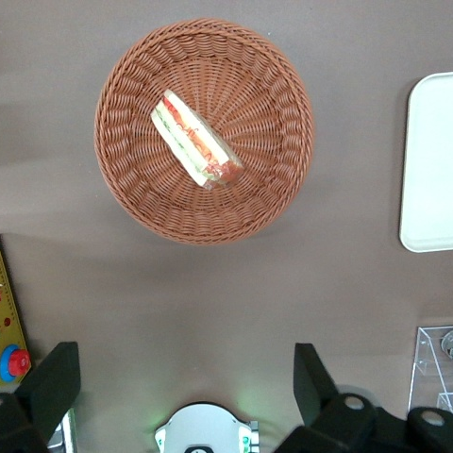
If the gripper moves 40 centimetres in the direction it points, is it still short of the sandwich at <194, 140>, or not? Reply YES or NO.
NO

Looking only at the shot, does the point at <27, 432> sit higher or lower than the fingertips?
lower

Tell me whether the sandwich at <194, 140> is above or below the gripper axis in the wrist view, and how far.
11.5 centimetres up

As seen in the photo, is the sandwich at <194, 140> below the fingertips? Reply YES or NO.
NO

